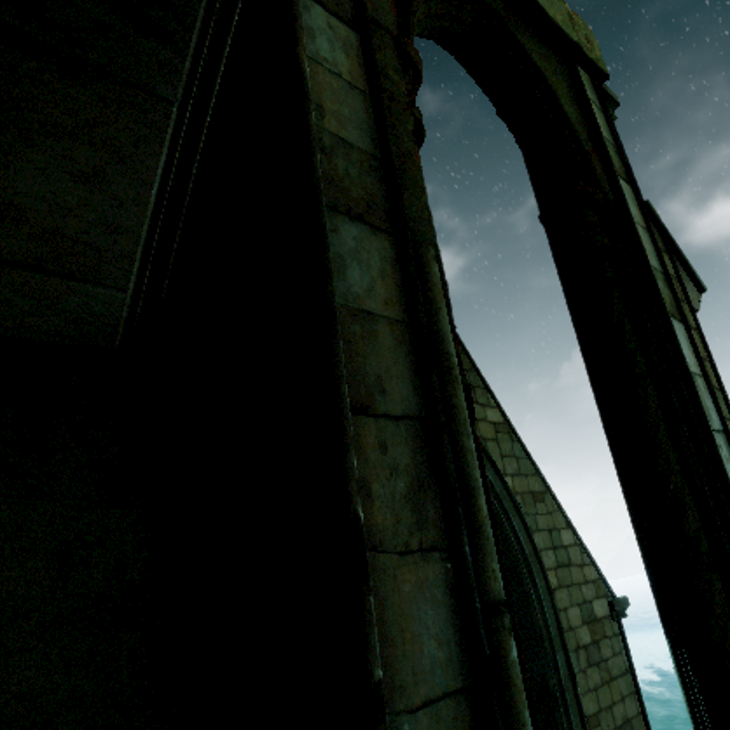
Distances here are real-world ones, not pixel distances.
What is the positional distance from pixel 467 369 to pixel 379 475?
7.69m

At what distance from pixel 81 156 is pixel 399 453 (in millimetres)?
1273

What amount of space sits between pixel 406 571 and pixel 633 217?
4132 millimetres

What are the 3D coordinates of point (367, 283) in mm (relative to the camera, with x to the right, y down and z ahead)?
(22, -299, 2061)

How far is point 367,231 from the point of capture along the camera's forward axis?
2.18m

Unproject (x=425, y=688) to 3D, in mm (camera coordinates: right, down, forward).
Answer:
(176, 902, 1543)

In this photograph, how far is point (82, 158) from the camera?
5.48ft

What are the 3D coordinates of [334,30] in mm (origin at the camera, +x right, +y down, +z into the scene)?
(-124, -1542, 2609)

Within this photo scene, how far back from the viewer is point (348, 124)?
2383mm

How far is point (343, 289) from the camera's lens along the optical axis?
1.97 metres

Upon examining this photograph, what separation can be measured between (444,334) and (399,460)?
2.15 feet

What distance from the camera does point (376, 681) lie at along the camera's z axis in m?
1.42

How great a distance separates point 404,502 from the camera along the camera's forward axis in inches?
69.4

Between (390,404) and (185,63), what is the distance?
1.22 metres

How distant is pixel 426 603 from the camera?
1.66m

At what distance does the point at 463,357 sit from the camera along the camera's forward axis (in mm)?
9289

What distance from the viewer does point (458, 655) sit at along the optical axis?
166 cm
